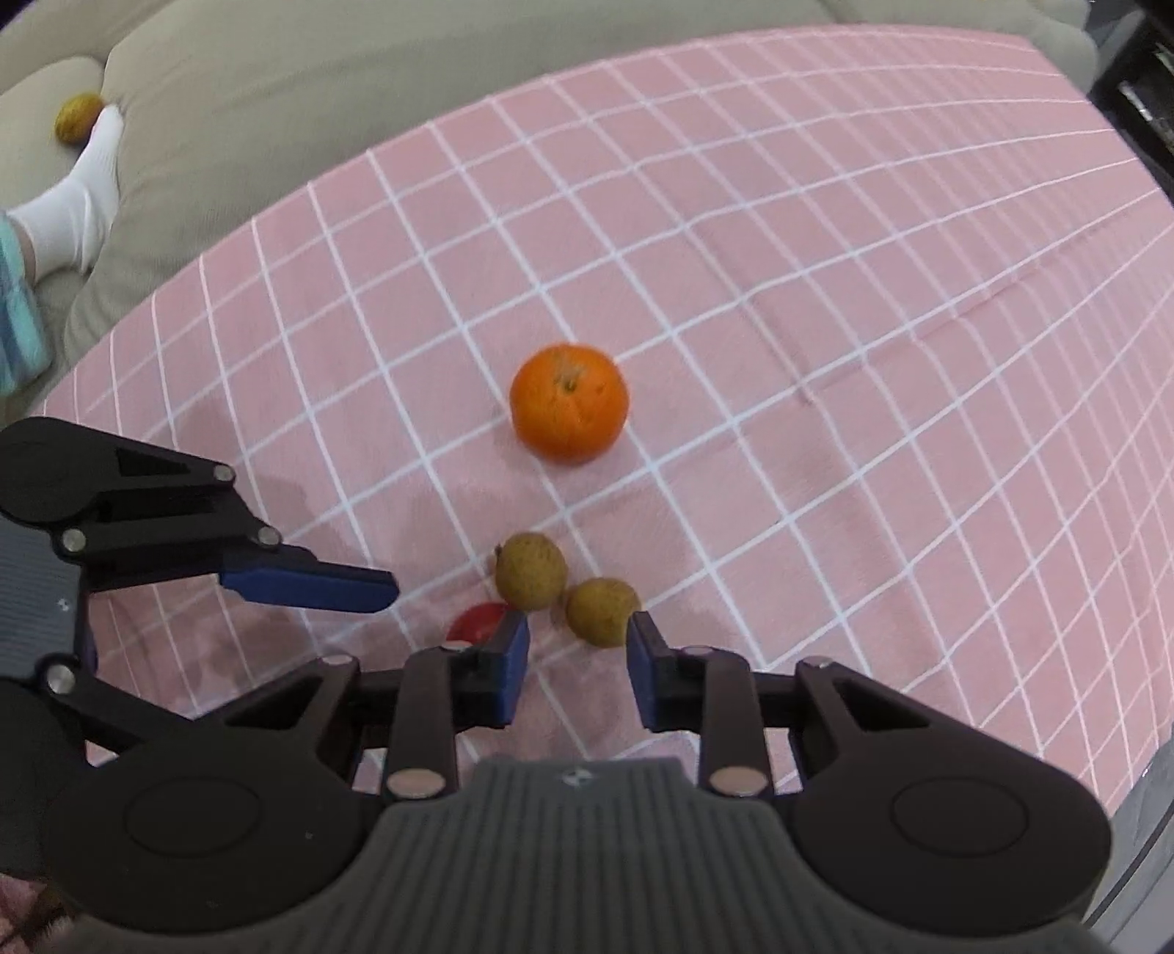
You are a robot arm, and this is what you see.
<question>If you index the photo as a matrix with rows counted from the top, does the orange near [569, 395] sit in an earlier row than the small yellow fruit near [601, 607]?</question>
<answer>yes</answer>
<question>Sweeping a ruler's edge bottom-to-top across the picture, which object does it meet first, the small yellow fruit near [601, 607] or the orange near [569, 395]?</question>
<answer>the small yellow fruit</answer>
